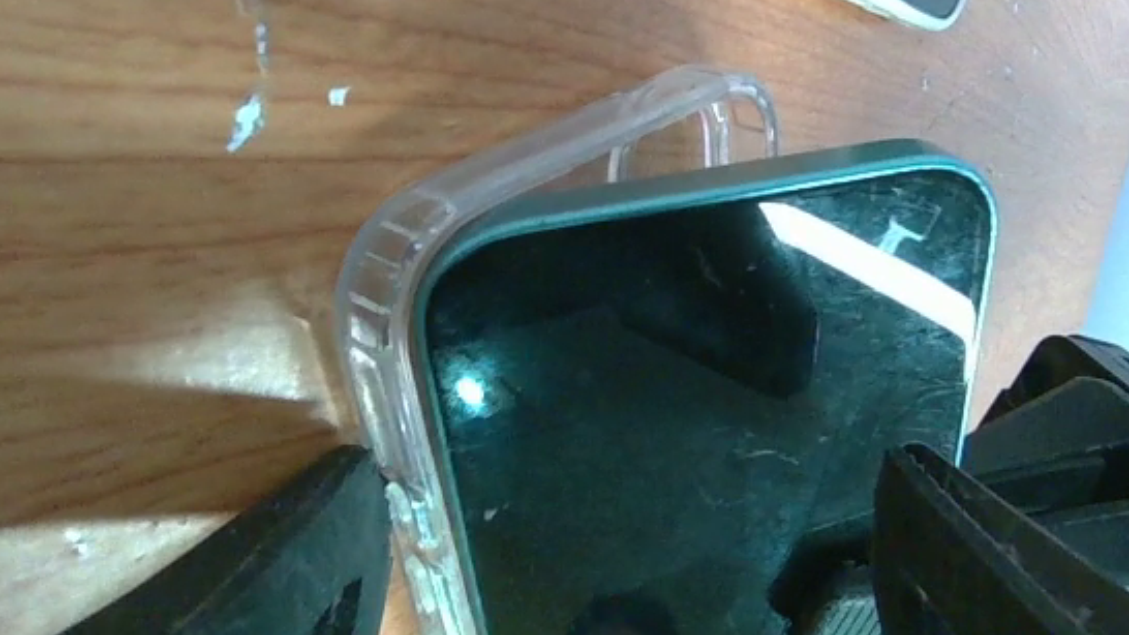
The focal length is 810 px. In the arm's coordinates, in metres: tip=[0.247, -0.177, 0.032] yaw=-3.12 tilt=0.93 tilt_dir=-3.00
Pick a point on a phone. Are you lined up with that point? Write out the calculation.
Phone: pixel (677, 367)
Going straight down, the gripper lands at: (627, 494)
Offset right in the picture ≈ 0.005 m
Offset up in the picture ≈ 0.016 m
Picture right, in the arm's axes = (cos(yaw), sin(yaw)) = (cos(-3.12), sin(-3.12)) = (-1.000, -0.022)
Picture up, in the arm's axes = (-sin(yaw), cos(yaw)) = (0.022, -1.000)
Move = offset right × picture right + offset up × picture up = 0.005 × (-1.000, -0.022) + 0.016 × (0.022, -1.000) = (-0.005, -0.016) m
Goal = tip + move = (0.247, -0.177) + (-0.005, -0.016) = (0.242, -0.193) m
Length of the move = √((-0.005)² + (-0.016)²) = 0.017 m
Lined up (within 0.02 m)? 0.017 < 0.02, so yes
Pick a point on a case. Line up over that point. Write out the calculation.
Case: pixel (691, 118)
Going straight down, the gripper lands at: (627, 494)
Offset right in the picture ≈ 0.046 m
Offset up in the picture ≈ 0.033 m
Picture right, in the arm's axes = (cos(yaw), sin(yaw)) = (cos(-3.12), sin(-3.12)) = (-1.000, -0.022)
Picture up, in the arm's axes = (-sin(yaw), cos(yaw)) = (0.022, -1.000)
Move = offset right × picture right + offset up × picture up = 0.046 × (-1.000, -0.022) + 0.033 × (0.022, -1.000) = (-0.045, -0.034) m
Goal = tip + move = (0.247, -0.177) + (-0.045, -0.034) = (0.202, -0.211) m
Length of the move = √((-0.045)² + (-0.034)²) = 0.056 m
Already lined up (within 0.02 m)? 0.056 ≥ 0.02, so no
